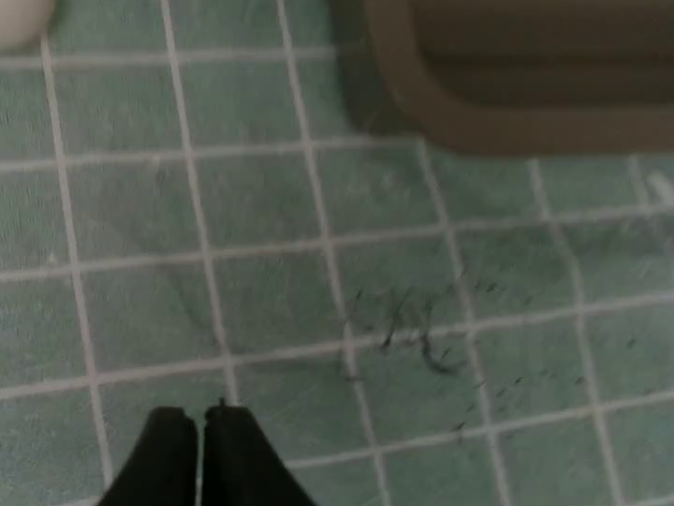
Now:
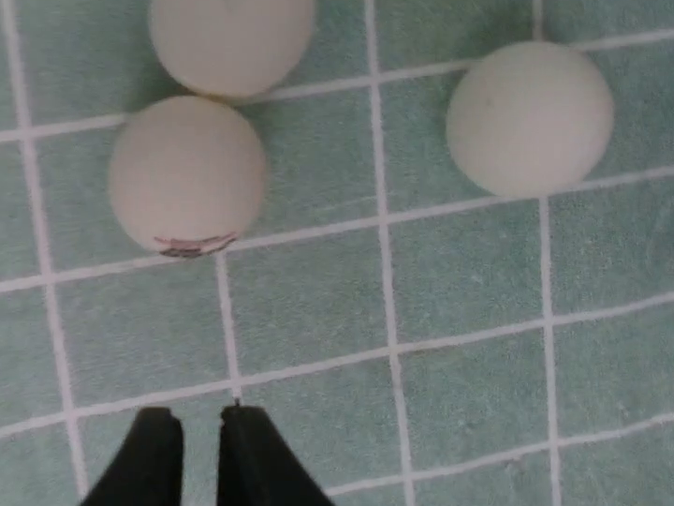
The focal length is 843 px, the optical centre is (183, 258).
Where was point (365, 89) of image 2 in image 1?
out of view
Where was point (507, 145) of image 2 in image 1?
out of view
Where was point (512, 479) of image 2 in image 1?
[154, 176]
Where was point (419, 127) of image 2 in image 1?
out of view
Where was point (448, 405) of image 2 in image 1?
[94, 111]
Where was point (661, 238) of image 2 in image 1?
[260, 3]
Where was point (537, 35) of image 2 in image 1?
out of view
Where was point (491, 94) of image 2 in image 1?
out of view
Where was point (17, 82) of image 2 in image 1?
out of view
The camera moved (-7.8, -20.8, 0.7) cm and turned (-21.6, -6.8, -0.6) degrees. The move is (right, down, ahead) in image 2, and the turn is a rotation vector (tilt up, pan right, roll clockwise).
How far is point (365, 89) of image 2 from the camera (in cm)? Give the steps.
Match in image 1: out of view, so can't triangulate
Depth by eye ≈ 24.2 cm
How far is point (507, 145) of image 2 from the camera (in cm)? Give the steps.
Match in image 1: out of view, so can't triangulate
Depth by eye ≈ 22.1 cm
